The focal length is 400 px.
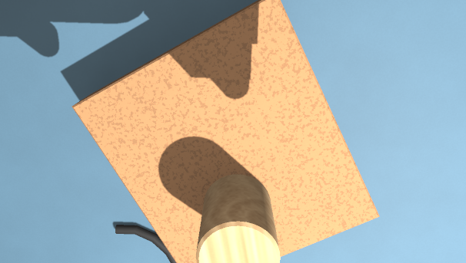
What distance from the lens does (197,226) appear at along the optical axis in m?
0.200

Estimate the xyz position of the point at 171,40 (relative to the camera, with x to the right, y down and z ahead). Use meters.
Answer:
(-0.031, -0.045, 0.198)

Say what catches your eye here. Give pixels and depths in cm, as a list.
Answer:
- box [228, 128]: 18.3 cm
- cylinder [237, 234]: 14.9 cm

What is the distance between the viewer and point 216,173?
0.191 metres

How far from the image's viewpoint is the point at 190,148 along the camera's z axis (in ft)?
0.612

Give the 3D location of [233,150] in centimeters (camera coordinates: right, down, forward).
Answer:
(0.0, 0.9, 18.7)

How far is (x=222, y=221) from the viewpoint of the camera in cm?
15.1

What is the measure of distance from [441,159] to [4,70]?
235 mm

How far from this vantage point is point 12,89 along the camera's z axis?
206 mm

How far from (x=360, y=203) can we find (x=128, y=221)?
130mm

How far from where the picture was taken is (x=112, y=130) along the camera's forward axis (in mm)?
184

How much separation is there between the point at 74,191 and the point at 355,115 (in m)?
0.161

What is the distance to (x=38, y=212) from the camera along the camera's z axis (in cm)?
22.9

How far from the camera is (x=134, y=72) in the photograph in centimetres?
17.6
